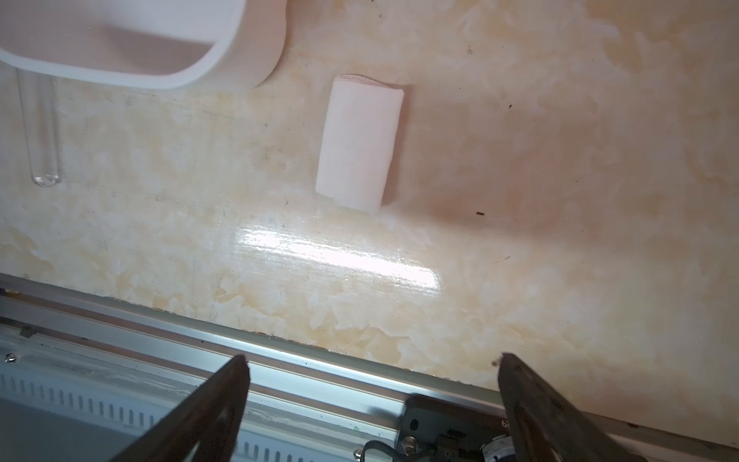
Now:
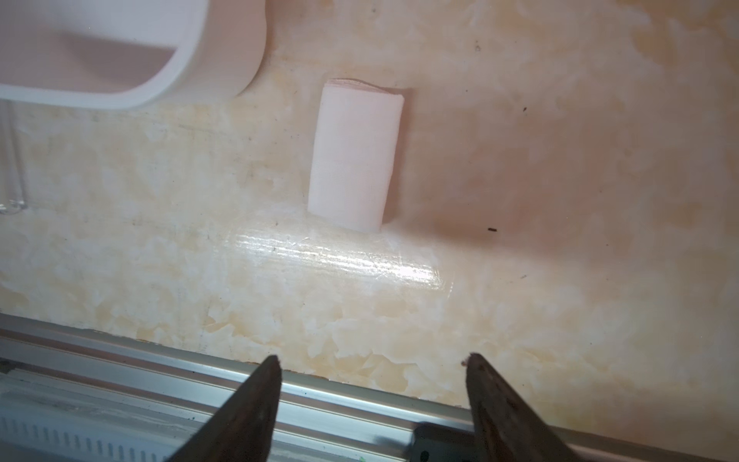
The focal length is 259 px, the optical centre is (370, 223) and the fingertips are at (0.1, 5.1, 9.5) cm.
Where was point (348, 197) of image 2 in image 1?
[352, 180]
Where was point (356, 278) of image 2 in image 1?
[357, 254]
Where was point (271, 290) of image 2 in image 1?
[279, 265]
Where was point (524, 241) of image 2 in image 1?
[509, 225]
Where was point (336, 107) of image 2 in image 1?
[344, 99]
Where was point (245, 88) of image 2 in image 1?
[264, 80]
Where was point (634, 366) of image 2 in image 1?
[607, 344]
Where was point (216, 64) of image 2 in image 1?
[248, 57]
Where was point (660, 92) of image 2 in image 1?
[628, 94]
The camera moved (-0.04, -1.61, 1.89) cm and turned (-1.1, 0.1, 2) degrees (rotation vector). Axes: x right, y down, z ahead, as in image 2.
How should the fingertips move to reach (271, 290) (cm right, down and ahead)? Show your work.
Match in image 1: (279, 265)
Lens distortion: small
With the camera's turn undone = (279, 265) rotated by (1.1, -0.1, -2) degrees = (280, 263)
Disparity in y = 263 − 290 = -27 px
Pixels from centre = 263 − 223 = 40 px
Depth = (focal length × move down − pixels from centre × move ahead) ÷ disparity = (259 × (-1.61) − 40 × 1.89) ÷ (-27) = (-416.99 − 75.6) ÷ (-27) = -492.59 ÷ (-27) = 18.2 cm
Right of the camera ≈ -7.0 cm
Down from the camera ≈ 4.4 cm
Offset = (right, down, depth) − fingertips = (-7.0, 4.4, 18.2) − (0.1, 5.1, 9.5) = (-7.1, -0.7, 8.7) cm
If I closed now, would that point be between the fingertips? no
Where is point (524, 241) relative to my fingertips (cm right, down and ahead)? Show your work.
Match in image 1: (509, 225)
Lens distortion: small
With the camera's turn undone = (509, 225) rotated by (1.1, -0.1, -2) degrees = (508, 215)
Disparity in y = 215 − 241 = -26 px
Pixels from centre = 215 − 223 = -8 px
Depth = (focal length × move down − pixels from centre × move ahead) ÷ disparity = (259 × (-1.61) − (-8) × 1.89) ÷ (-26) = (-416.99 − (-15.12)) ÷ (-26) = -401.87 ÷ (-26) = 15.5 cm
Right of the camera = (x − centre x) × depth ÷ focal length = (524 − 370) × 15.5 ÷ 259 = 9.2 cm
Down from the camera = (y − centre y) × depth ÷ focal length = (241 − 223) × 15.5 ÷ 259 = 1.1 cm
Offset = (right, down, depth) − fingertips = (9.2, 1.1, 15.5) − (0.1, 5.1, 9.5) = (9.1, -4.0, 6.0) cm
If I closed now, would that point be between the fingertips? no
